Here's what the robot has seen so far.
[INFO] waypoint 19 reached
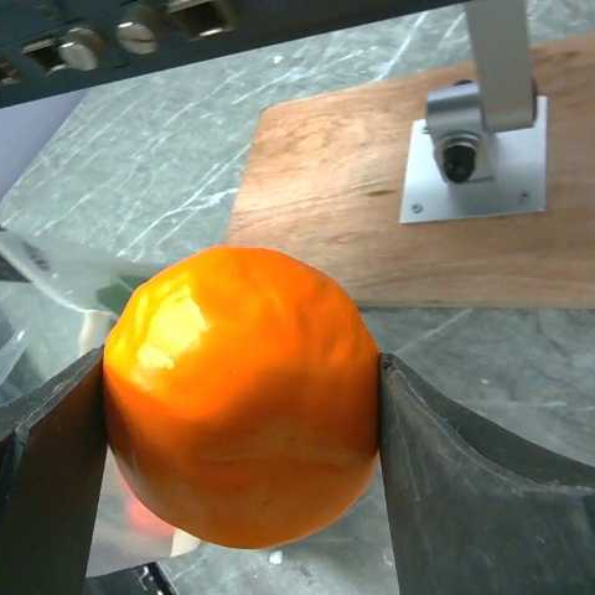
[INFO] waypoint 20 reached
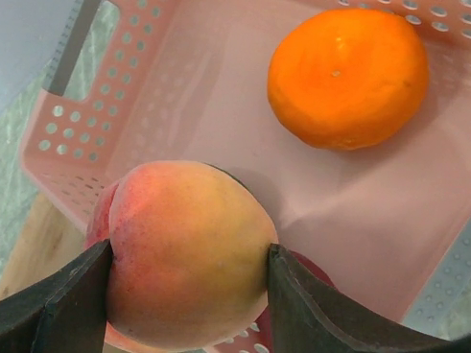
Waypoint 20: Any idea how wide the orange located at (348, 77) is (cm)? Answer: 8.3
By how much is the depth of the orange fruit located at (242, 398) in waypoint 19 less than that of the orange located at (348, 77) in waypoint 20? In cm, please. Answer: 9.7
